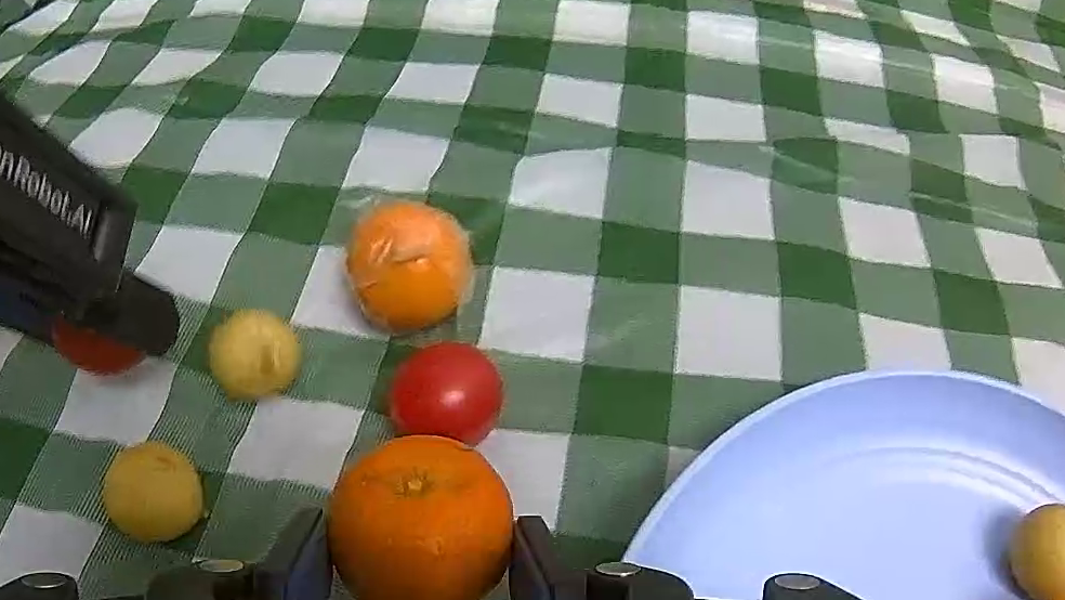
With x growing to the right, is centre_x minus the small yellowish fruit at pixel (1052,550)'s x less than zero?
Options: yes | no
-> yes
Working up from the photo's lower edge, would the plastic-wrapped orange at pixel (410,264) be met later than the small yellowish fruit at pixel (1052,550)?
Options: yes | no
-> yes
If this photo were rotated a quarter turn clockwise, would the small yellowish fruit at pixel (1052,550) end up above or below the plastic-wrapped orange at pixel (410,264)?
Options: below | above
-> below
